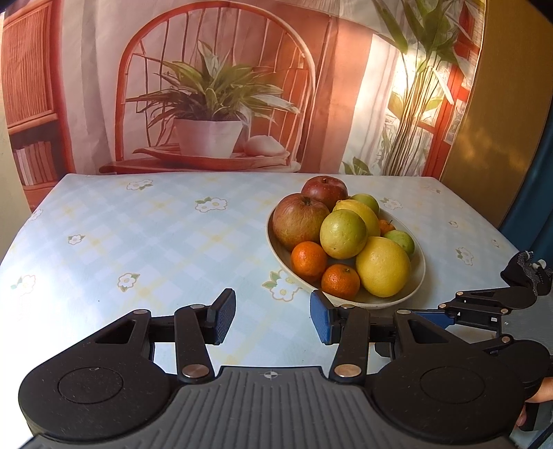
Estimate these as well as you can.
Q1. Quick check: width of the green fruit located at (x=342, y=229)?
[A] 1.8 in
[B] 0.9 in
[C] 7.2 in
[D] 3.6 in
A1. [A] 1.8 in

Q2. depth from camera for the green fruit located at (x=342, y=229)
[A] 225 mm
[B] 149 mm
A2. [A] 225 mm

